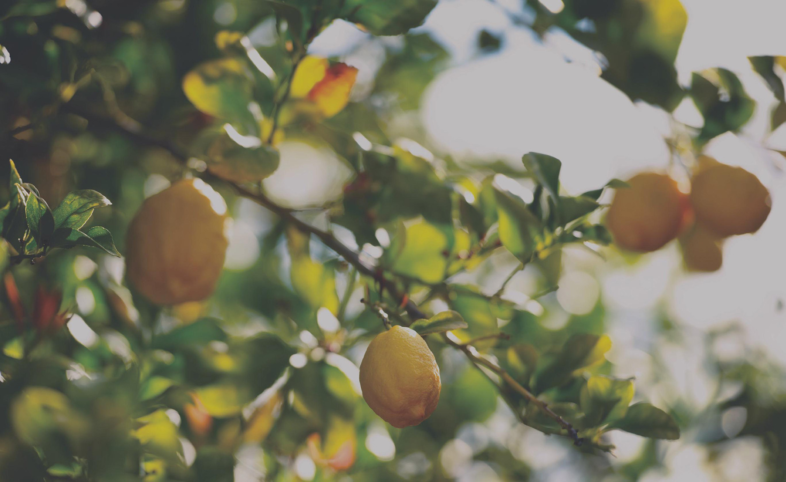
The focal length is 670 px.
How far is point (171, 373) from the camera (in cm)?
47.9
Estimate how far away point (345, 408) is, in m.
0.49
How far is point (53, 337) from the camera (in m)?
0.48
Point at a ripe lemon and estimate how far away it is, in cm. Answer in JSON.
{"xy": [177, 244], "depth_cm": 46.7}
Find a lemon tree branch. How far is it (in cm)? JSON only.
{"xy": [343, 254], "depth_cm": 47.2}
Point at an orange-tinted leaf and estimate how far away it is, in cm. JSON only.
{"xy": [333, 89], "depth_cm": 49.2}
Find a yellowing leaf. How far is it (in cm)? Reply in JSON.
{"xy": [220, 88], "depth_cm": 48.2}
